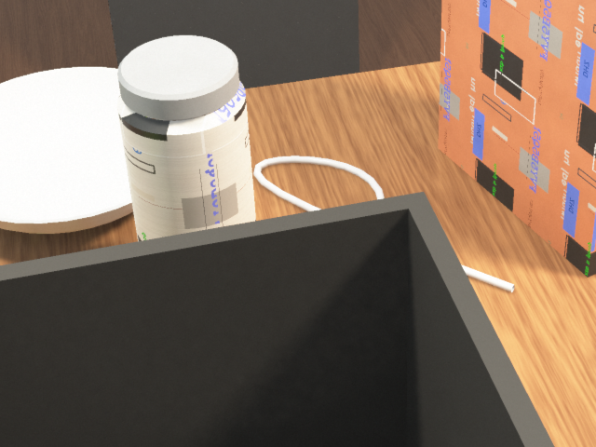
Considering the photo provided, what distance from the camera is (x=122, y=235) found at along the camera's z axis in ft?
2.562

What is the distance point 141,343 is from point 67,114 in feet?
1.224

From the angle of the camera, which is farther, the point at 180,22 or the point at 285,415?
the point at 180,22

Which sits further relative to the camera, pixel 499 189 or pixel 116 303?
pixel 499 189

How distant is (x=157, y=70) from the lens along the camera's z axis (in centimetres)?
63.4

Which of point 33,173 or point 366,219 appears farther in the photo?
point 33,173

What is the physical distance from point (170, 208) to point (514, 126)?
21.4 centimetres

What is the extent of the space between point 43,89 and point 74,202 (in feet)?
0.337

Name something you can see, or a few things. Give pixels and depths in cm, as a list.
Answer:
- jar (184, 137): 62.6 cm

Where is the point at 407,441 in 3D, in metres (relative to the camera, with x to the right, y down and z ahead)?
(0.050, 0.099, 0.592)

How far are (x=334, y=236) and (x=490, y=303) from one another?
0.754ft

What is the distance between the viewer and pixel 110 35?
2.267 metres

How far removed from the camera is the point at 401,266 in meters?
0.529

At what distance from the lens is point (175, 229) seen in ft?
2.171

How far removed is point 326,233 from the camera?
1.671 feet

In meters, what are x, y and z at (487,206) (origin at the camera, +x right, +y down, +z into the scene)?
(0.115, -0.010, 0.787)

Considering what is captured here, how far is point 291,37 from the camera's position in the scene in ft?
6.428

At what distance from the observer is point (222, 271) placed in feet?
1.671
